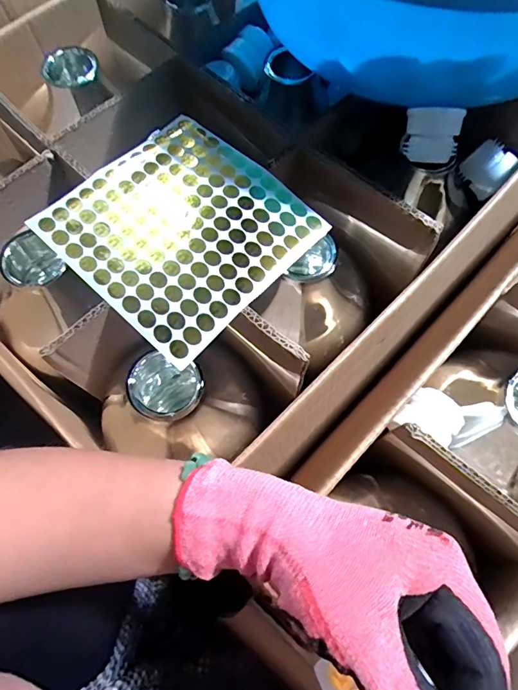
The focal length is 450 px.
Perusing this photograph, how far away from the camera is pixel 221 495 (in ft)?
0.697

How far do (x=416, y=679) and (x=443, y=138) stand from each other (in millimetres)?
359

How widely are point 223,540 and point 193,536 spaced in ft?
0.047

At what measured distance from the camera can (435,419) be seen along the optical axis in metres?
0.326

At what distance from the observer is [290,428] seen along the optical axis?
0.315 m

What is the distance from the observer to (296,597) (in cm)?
18.3

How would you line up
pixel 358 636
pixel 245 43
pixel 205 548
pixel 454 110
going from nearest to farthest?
pixel 358 636 < pixel 205 548 < pixel 454 110 < pixel 245 43

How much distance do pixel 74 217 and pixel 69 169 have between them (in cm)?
8.4

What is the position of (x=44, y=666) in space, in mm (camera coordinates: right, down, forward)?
(-143, 214, 300)

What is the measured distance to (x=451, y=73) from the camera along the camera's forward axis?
31.8cm

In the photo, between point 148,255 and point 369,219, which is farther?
point 369,219

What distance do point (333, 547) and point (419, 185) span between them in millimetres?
322

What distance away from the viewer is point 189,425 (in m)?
0.313

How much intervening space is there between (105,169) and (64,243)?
0.241 feet

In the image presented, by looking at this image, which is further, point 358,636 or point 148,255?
point 148,255

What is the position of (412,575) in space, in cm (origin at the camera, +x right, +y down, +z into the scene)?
(6.1, 9.2, 17.8)

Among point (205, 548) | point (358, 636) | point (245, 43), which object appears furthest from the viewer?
point (245, 43)

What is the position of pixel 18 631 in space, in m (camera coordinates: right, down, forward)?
(-0.156, 0.186, 0.291)

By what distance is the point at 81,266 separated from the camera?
0.331m

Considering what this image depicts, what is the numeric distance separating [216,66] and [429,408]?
358 millimetres

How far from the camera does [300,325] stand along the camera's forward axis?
1.248ft

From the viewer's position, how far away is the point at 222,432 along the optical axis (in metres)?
0.346
